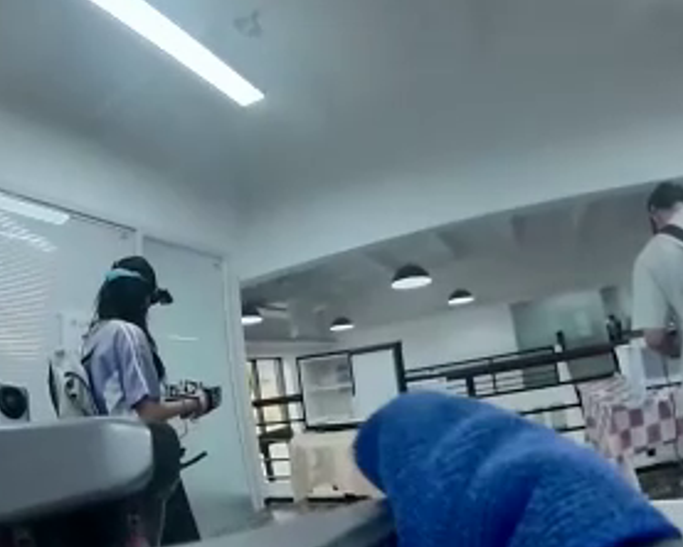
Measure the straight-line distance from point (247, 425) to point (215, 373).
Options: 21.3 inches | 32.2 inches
21.3 inches
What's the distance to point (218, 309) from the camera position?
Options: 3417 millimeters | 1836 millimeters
3417 millimeters
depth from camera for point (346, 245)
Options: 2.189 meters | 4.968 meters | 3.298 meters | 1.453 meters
3.298 meters
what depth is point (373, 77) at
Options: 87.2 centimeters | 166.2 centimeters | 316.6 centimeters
316.6 centimeters
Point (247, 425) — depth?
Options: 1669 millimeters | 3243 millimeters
3243 millimeters
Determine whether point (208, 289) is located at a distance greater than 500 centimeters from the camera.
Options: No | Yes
No
